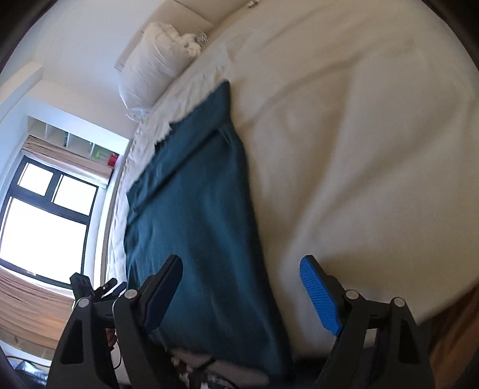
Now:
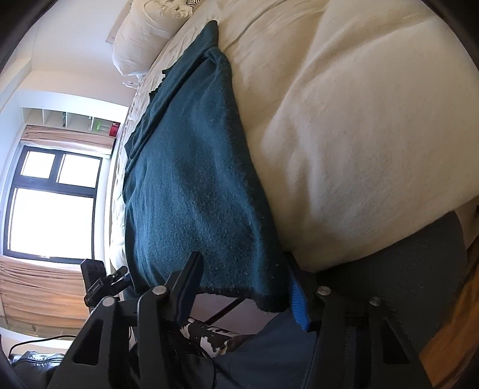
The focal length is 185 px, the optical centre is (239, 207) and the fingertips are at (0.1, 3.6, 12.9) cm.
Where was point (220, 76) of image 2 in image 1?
[237, 172]
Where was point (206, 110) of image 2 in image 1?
[222, 206]
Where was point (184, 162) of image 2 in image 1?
[199, 252]
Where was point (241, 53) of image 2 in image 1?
[259, 147]
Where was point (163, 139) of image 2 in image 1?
[173, 214]
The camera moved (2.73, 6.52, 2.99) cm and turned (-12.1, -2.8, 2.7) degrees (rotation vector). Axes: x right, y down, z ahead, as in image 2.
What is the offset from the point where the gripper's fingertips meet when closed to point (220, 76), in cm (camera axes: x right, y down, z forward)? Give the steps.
Same point in image 1: (237, 172)
Lens distortion: too large to triangulate
Estimated depth ≈ 17.2 cm
Right of the camera ≈ -2.1 cm
Down from the camera ≈ -15.0 cm
Offset = (right, down, depth) - fingertips = (-2.1, -15.0, 17.2) - (0.1, 3.6, 12.9) = (-2.2, -18.6, 4.3) cm
Is that point where the fingertips would close? no
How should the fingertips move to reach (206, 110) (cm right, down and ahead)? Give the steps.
Same point in image 1: (222, 206)
Lens distortion: too large to triangulate
Estimated depth ≈ 18.3 cm
Right of the camera ≈ -3.7 cm
Down from the camera ≈ -10.8 cm
Offset = (right, down, depth) - fingertips = (-3.7, -10.8, 18.3) - (0.1, 3.6, 12.9) = (-3.8, -14.4, 5.4) cm
Is that point where the fingertips would close? no
